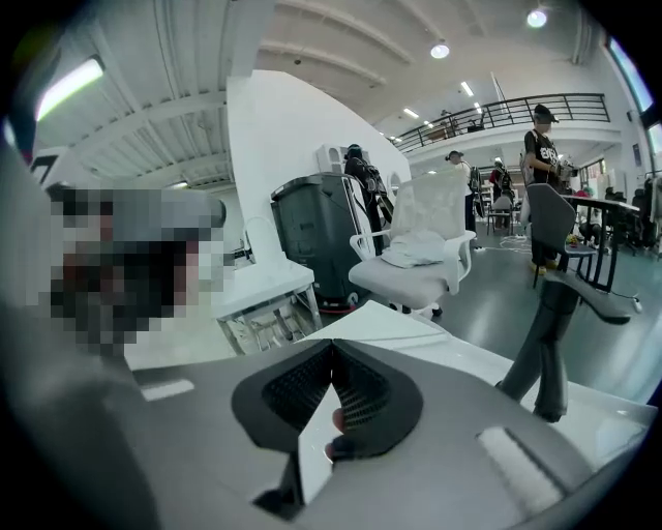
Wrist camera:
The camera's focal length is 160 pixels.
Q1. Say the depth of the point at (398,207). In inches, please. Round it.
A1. Around 36 in.

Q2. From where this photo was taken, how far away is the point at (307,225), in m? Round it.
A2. About 1.05 m from the camera.

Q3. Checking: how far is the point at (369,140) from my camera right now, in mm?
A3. About 2755 mm.

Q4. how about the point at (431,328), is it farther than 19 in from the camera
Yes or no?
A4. No.

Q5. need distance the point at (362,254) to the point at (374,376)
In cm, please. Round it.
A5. Roughly 87 cm.

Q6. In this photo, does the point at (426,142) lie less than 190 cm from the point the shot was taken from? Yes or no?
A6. No.

